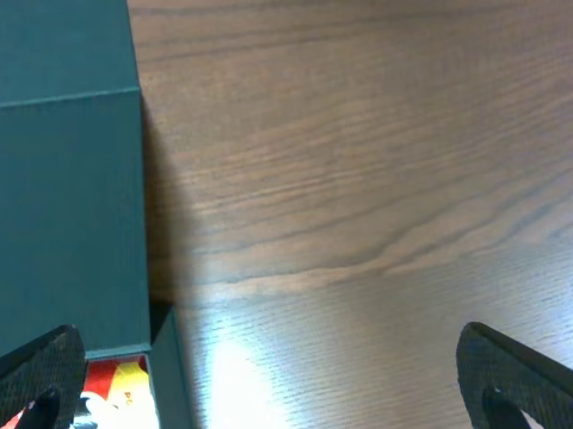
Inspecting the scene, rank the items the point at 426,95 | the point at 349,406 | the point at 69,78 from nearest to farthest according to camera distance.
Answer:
1. the point at 69,78
2. the point at 426,95
3. the point at 349,406

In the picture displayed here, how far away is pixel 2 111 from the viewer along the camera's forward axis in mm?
269

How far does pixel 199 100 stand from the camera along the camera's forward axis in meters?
0.288

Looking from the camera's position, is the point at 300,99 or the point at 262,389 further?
the point at 262,389

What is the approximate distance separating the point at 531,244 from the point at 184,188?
0.959 ft

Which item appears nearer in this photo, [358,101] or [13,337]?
[13,337]

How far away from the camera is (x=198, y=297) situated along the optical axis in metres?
0.307

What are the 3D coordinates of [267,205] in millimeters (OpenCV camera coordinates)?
(-15, -7, 304)

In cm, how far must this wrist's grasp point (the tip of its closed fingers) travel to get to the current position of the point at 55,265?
18.9

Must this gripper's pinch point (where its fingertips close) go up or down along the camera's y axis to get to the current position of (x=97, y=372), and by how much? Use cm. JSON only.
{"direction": "down", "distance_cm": 6.4}

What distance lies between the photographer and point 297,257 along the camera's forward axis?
1.026 ft

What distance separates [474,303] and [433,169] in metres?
0.121

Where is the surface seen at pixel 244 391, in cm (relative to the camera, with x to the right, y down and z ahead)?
(-3.6, 14.8, 32.1)

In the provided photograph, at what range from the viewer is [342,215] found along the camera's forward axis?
313 mm

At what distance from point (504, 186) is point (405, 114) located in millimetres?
104

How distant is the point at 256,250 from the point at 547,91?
268mm

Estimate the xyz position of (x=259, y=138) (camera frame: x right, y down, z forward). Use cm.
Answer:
(-2.1, -5.8, 29.7)

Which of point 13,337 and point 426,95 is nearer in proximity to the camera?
point 13,337

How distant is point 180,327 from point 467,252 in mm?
244

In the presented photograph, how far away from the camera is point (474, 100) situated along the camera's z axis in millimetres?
315

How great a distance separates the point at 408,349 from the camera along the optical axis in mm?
335

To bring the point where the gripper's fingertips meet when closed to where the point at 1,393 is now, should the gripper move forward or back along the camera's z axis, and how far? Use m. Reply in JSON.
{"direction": "back", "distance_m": 0.030}

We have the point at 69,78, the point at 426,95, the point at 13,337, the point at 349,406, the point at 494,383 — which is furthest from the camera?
the point at 349,406

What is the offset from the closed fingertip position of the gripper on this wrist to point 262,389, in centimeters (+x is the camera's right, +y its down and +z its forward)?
(-1.5, 11.2, 22.8)

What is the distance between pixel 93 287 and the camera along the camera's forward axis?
8.82 inches

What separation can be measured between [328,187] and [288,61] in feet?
0.333

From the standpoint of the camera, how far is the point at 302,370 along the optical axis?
32.5 cm
